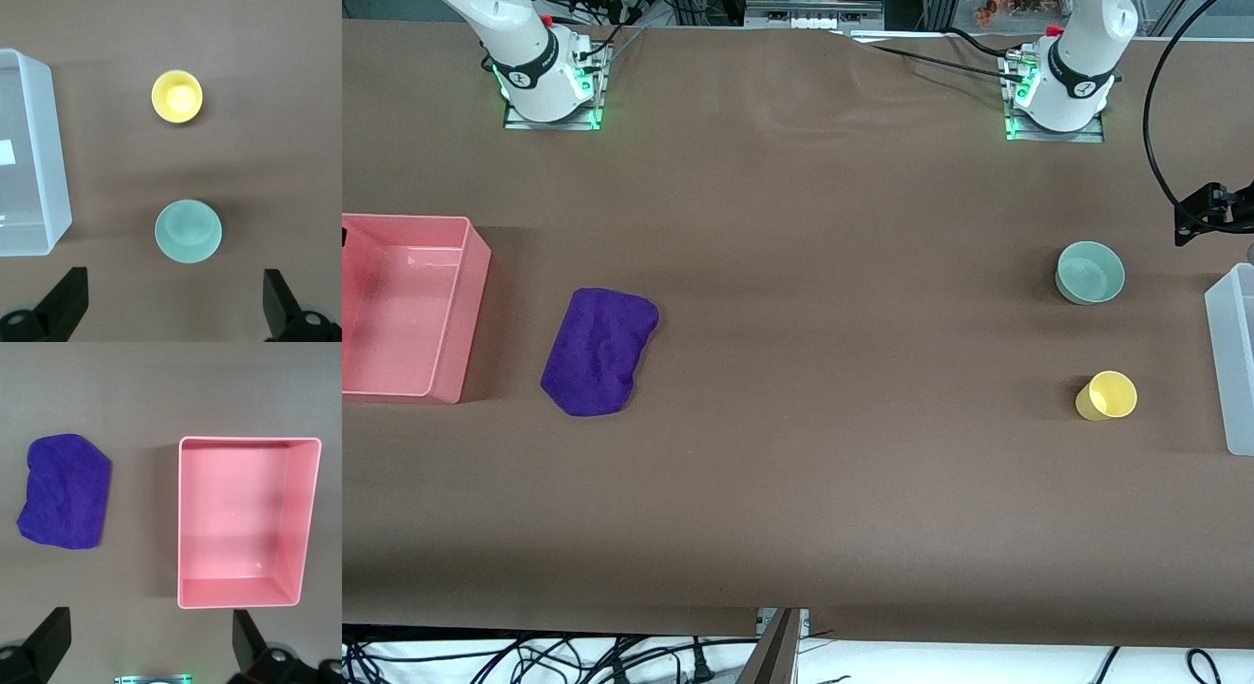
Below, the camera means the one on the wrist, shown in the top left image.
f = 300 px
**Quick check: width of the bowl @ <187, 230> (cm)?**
12.6

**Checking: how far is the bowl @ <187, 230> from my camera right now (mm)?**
581

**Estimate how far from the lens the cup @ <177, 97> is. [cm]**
52.4

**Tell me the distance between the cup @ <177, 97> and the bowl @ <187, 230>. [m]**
0.255

